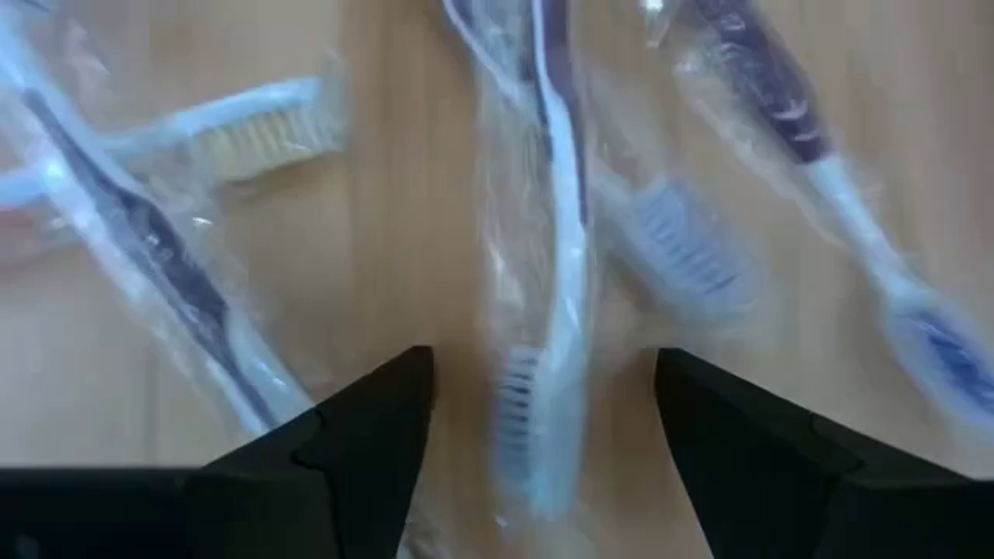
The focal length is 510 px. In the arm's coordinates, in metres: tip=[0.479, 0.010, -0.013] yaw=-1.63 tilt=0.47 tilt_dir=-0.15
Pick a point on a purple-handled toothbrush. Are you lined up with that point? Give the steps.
Purple-handled toothbrush: at (937, 350)
Going straight down, the gripper lands at: (546, 366)
Gap right in the image ≈ 0.080 m
Gap up in the image ≈ 0.004 m
Image right, in the arm's axes = (cos(yaw), sin(yaw)) = (cos(-1.63), sin(-1.63)) = (-0.059, -0.998)
Image up, in the arm's axes = (-sin(yaw), cos(yaw)) = (0.998, -0.059)
Move = gap right * image right + gap up * image up = 0.080 * (-0.059, -0.998) + 0.004 * (0.998, -0.059) = (-0.001, -0.080) m
New position = tip + move = (0.479, 0.010) + (-0.001, -0.080) = (0.478, -0.070) m
Length of the move = sqrt((-0.001)^2 + (-0.080)^2) = 0.080 m
Lined up (within 0.02 m)? 0.080 >= 0.02, so no
